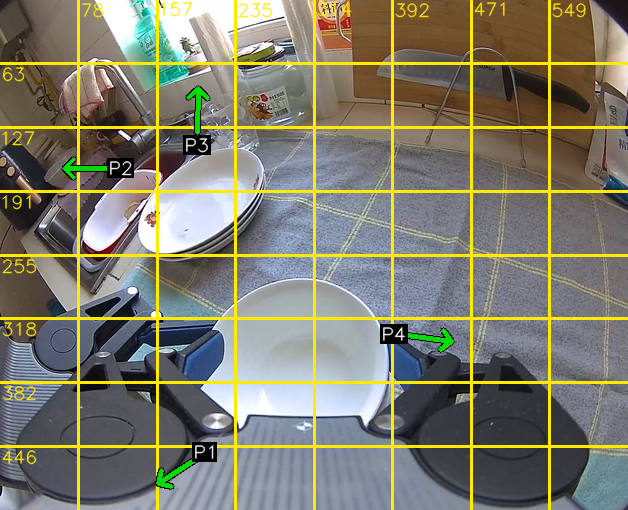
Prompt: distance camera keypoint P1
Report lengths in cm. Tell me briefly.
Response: Roughly 3.2 centimetres.

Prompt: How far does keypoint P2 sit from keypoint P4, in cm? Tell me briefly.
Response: Roughly 111.8 centimetres.

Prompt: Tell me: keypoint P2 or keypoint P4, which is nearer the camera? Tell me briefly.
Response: Should be keypoint P4.

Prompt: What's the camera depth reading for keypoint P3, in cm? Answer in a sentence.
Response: That's 56.6 centimetres.

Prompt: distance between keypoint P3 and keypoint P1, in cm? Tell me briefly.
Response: Straight line: 74.3 centimetres.

